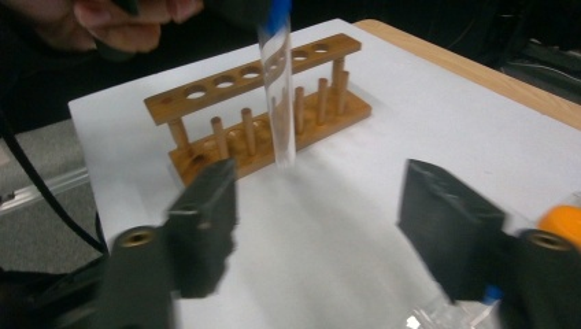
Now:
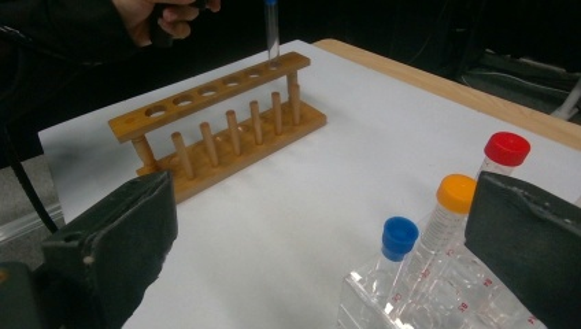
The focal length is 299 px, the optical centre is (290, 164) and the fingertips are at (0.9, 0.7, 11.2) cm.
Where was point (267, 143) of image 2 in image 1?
[308, 133]
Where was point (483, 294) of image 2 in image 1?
out of view
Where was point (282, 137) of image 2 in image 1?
[324, 128]
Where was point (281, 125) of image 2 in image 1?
[324, 114]
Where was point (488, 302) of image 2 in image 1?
out of view
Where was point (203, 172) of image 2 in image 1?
[239, 159]
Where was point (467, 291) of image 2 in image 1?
out of view
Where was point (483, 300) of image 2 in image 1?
out of view
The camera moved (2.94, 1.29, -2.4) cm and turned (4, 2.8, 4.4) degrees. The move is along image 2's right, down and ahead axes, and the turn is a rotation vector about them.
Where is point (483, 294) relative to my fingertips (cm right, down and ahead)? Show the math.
In image 1: out of view, so can't triangulate
Depth by eye: about 16.8 cm
Right of the camera: about 11.0 cm
Down from the camera: about 7.4 cm
From the fingertips = (right, down, depth) - fingertips = (11.0, 7.4, 16.8) - (0.9, 0.7, 11.2) = (10.1, 6.7, 5.6) cm
Would the fingertips close on that exact spot? no
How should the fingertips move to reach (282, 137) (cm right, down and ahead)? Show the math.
In image 1: (324, 128)
Lens distortion: small
With the camera's turn undone = (324, 128) rotated by (-4, -2.8, -4.4) degrees = (307, 147)
Shift in x = 307 - 282 = 25 px
Pixels from centre = 307 - 290 = 17 px
Depth = (focal length * move right - pixels from centre * move ahead) / shift = (299 * 2.94 - 17 * (-2.4)) / 25 = (879.06 - (-40.8)) / 25 = 919.86 / 25 = 36.8 cm
Right of the camera = (x - centre x) * depth / focal length = (282 - 290) * 36.8 / 299 = -1.0 cm
Down from the camera = (y - centre y) * depth / focal length = (137 - 164) * 36.8 / 299 = -3.3 cm
From the fingertips = (right, down, depth) - fingertips = (-1.0, -3.3, 36.8) - (0.9, 0.7, 11.2) = (-1.9, -4.0, 25.6) cm
Would the fingertips close on that exact spot? no
